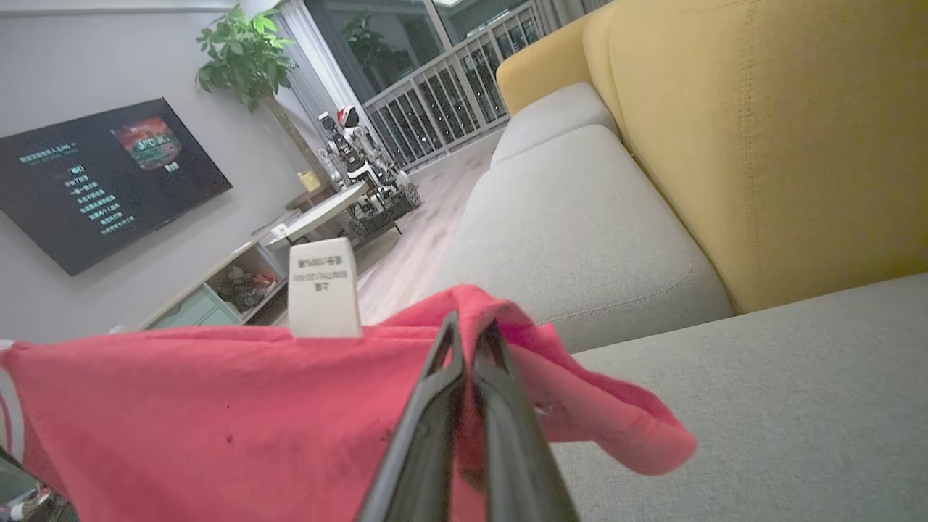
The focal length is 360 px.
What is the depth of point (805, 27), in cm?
32.1
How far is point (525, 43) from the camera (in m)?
3.395
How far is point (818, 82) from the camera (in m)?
0.337
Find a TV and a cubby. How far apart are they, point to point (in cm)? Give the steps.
TV: at (109, 180), depth ≈ 206.7 cm
Cubby: at (243, 286), depth ≈ 259.6 cm
Offset in the image plane ≈ 82.1 cm
Depth offset = 259.6 − 206.7 = 52.9 cm
Distance = √(offset in the image plane² + depth offset²) = √(82.1² + 52.9²) = 97.7 cm
